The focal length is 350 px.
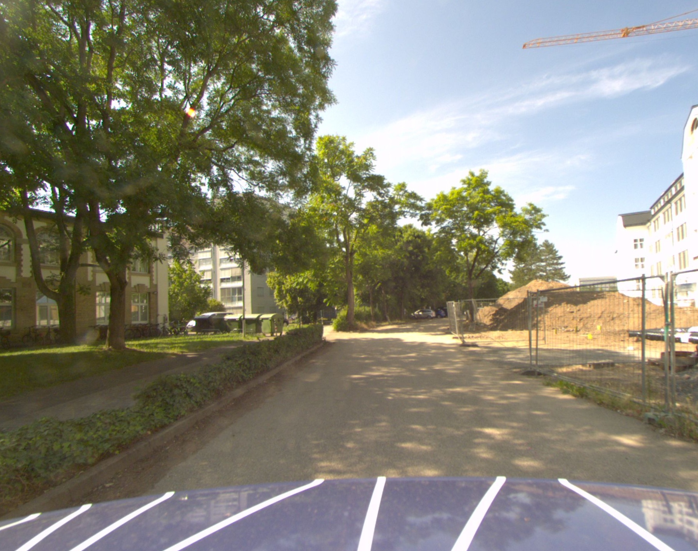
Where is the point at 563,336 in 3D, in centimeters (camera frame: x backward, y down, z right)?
(-1713, 317, 1118)

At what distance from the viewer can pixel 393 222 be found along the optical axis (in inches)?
994

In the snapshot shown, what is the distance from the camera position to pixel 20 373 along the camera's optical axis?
33.1ft

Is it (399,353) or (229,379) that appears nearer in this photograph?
(229,379)

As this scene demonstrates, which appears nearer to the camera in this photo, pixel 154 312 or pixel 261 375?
pixel 261 375

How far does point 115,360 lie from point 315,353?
6.44 meters

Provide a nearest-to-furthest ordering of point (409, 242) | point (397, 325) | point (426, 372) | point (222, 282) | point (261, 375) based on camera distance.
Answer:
1. point (261, 375)
2. point (426, 372)
3. point (397, 325)
4. point (409, 242)
5. point (222, 282)

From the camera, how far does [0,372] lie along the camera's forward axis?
1032 centimetres

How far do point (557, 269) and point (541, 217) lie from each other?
6100 centimetres

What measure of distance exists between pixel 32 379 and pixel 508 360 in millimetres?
13085

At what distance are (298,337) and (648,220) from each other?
8165 centimetres

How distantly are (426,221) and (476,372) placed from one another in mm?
19531

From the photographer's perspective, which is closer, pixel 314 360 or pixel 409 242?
pixel 314 360

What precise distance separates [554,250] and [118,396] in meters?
85.2

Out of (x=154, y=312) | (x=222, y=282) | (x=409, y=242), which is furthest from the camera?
(x=222, y=282)

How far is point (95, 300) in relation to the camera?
24.3 m

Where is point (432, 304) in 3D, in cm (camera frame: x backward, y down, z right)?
(-6361, 531, 1578)

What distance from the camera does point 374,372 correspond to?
31.9 feet

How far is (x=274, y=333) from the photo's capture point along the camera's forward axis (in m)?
22.4

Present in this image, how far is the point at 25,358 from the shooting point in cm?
1391

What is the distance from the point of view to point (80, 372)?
10.1m

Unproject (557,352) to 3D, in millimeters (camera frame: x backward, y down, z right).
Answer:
(-12424, 2901, 7919)

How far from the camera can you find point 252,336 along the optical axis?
2115cm
